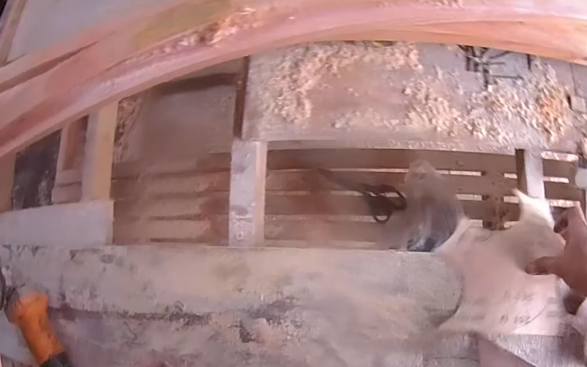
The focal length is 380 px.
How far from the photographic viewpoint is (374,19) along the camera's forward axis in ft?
1.479

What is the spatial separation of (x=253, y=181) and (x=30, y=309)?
15.58 inches

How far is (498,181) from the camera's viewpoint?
2.632ft

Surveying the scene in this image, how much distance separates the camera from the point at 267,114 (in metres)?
0.549

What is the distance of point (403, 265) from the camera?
0.441 m

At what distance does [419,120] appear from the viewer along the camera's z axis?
1.693ft

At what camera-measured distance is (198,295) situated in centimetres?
47.6

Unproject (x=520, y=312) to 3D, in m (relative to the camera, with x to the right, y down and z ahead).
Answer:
(0.286, 0.154, 0.400)

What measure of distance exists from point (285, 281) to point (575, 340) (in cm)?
40.7

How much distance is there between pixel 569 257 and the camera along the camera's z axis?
34.2 centimetres

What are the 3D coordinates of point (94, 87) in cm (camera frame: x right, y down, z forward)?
(-29.4, -15.3, 50.0)

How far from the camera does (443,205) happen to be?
75.6 cm

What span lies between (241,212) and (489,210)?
0.582m

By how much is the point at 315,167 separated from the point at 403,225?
0.225m

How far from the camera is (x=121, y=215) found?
0.927 m

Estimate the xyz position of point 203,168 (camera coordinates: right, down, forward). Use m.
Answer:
(-0.222, -0.042, 0.935)

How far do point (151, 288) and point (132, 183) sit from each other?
1.774 ft
